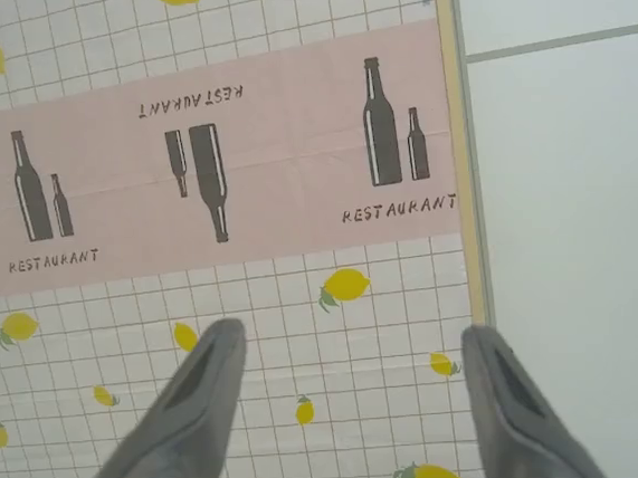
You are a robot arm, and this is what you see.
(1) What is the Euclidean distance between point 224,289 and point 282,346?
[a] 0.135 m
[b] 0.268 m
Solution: [a]
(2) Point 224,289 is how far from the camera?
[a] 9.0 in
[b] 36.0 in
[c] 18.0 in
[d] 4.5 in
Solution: [b]
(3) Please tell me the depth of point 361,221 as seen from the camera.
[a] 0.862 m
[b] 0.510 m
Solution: [a]
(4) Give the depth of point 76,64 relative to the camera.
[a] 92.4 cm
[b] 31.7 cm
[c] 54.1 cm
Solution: [a]
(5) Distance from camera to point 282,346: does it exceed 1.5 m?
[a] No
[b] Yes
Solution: [a]
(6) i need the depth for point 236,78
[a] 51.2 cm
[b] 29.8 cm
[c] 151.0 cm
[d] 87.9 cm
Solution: [d]
